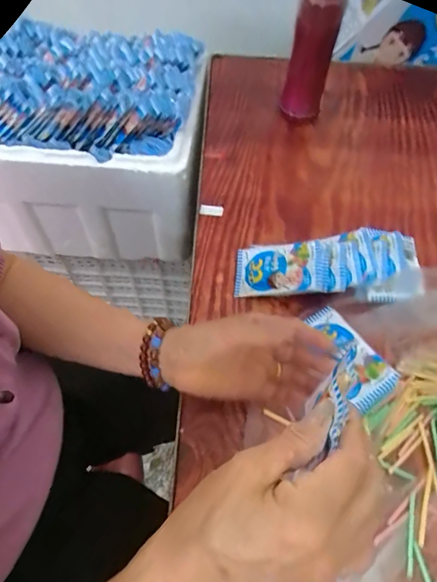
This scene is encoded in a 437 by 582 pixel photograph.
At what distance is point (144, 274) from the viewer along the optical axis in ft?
2.787

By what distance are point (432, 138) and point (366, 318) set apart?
16.71 inches

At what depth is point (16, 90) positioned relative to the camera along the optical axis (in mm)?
567

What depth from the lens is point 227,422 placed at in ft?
1.204

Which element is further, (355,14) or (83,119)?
(355,14)

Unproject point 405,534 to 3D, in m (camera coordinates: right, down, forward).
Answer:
(0.162, 0.210, 0.313)

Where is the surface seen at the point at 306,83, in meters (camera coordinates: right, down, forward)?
(0.149, -0.351, 0.599)

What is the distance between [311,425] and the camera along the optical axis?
0.685 ft

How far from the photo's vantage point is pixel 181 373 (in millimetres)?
322

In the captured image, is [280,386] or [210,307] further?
[210,307]

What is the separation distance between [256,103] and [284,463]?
0.712 metres

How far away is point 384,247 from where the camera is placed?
16.91 inches

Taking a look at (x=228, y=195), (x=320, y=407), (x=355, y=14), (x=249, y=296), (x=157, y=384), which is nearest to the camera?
(x=320, y=407)

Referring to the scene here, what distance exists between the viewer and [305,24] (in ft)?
1.701

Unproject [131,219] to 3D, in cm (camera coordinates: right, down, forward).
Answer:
(-14.7, -12.1, 61.3)

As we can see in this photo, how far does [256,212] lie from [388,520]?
0.385 meters

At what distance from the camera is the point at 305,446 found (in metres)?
0.199

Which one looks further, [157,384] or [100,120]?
[100,120]

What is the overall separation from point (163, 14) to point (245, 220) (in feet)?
2.599

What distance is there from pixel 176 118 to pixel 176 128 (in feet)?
0.049

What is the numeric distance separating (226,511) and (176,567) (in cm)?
3.6

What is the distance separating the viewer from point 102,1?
3.377 ft

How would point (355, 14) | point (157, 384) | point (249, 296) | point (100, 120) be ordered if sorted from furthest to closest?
point (355, 14), point (100, 120), point (249, 296), point (157, 384)
